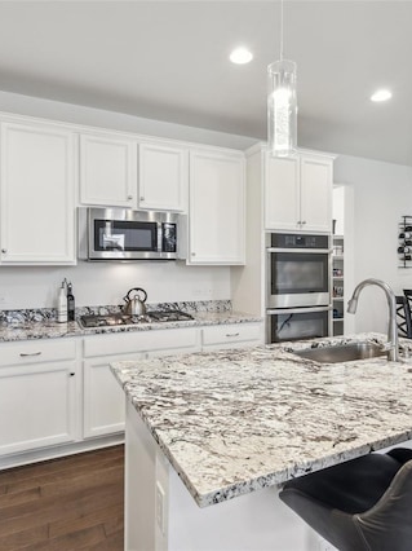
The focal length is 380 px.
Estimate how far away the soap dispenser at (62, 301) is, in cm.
294.1
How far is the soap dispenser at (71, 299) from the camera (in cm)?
305.1
